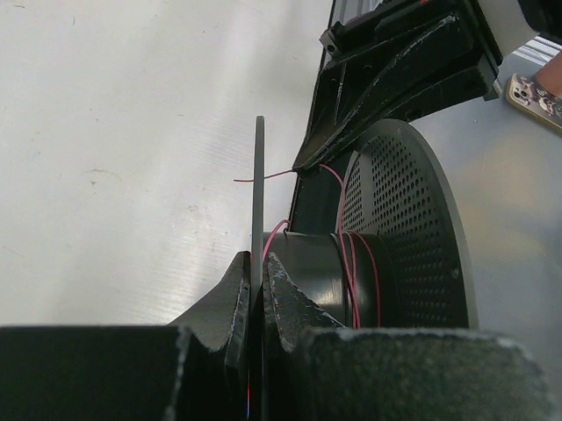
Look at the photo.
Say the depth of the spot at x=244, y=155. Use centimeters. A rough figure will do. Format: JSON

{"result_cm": 50}

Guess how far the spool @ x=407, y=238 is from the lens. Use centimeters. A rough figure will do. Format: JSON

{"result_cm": 16}

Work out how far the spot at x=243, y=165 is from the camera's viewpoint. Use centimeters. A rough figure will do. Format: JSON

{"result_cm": 49}

